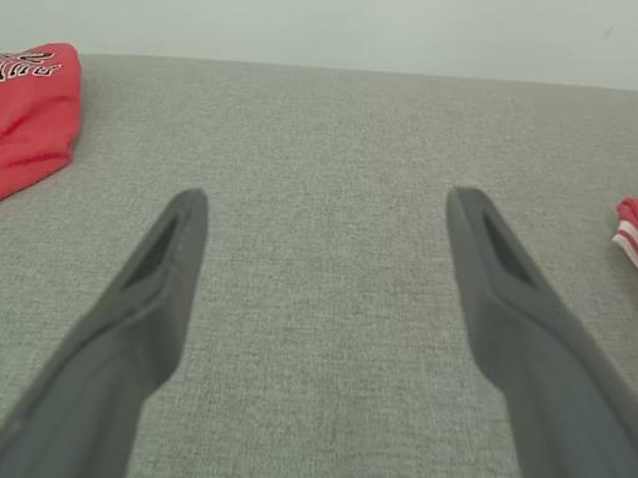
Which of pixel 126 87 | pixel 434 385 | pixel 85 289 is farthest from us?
pixel 126 87

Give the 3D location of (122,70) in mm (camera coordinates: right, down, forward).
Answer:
(-152, -130, 445)

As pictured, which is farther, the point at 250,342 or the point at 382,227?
the point at 382,227

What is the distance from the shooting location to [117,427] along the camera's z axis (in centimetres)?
7.5

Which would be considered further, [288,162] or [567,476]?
[288,162]

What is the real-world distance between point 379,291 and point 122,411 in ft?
0.613

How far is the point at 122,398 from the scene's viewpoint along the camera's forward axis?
76 mm

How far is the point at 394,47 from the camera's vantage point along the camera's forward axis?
0.619m

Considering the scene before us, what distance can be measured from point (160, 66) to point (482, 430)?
0.364 m

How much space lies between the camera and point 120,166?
326 mm

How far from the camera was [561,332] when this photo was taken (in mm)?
79

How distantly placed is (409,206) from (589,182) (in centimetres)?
10.8

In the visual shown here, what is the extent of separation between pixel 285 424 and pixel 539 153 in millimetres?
230

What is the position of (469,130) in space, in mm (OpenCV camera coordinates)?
(95, -69, 371)

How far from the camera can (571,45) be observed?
609 millimetres

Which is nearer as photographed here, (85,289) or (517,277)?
(517,277)

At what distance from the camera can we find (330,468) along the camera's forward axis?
0.663 feet

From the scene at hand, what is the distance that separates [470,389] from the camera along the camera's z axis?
0.224 meters

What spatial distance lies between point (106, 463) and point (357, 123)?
0.322 metres

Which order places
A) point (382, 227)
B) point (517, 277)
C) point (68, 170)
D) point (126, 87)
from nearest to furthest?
point (517, 277) < point (382, 227) < point (68, 170) < point (126, 87)

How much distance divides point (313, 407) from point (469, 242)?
13.5cm

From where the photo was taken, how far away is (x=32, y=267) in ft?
0.861

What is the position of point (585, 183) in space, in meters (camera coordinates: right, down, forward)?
(0.147, -0.031, 0.325)
